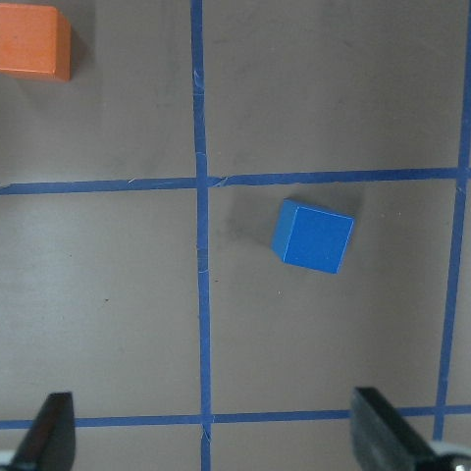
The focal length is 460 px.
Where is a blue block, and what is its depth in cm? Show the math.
Pixel: (312, 235)
Endpoints: (275, 227), (346, 246)
Apparent span = sqrt((346 - 275)**2 + (246 - 227)**2) = 73 px
Physical span ~ 6.3 cm
Distance = focal length * physical span / apparent span = 460 * 6.3 / 73 = 39.7 cm
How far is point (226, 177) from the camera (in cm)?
41.3
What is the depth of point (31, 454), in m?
0.111
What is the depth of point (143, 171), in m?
0.412
